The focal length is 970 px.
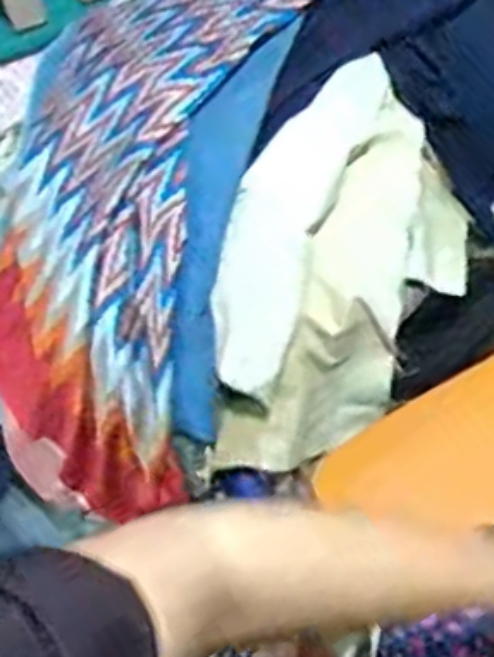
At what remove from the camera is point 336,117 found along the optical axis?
95.4cm

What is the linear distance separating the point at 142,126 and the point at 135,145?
0.069ft

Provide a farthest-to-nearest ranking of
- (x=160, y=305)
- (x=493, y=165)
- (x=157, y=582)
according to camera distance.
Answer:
(x=493, y=165), (x=160, y=305), (x=157, y=582)

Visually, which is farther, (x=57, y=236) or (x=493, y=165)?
(x=493, y=165)

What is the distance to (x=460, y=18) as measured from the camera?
1.014 m

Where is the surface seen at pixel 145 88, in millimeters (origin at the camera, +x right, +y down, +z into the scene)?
(-100, -237, 963)

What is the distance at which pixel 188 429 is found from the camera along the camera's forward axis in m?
0.971

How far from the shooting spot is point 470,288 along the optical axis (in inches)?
39.24

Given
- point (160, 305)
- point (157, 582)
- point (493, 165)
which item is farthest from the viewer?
point (493, 165)

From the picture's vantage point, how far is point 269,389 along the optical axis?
95.6 cm

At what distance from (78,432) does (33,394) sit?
0.229 feet

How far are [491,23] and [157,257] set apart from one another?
449 mm

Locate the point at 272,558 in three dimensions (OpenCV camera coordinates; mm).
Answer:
(12, 102, 432)

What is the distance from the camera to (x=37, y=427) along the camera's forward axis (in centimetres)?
106.2

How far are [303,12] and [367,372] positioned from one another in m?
0.375

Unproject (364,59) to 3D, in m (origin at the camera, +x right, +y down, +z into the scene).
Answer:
(0.118, -0.270, 0.970)

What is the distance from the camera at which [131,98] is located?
38.10 inches

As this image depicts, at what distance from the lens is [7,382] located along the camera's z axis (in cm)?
108.1

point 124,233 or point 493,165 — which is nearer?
point 124,233

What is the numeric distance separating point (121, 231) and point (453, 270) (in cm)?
33.5

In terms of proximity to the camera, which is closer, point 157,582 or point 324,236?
point 157,582

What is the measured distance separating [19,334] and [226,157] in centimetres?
29.9

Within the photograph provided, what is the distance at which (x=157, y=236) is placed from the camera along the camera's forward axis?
36.70 inches
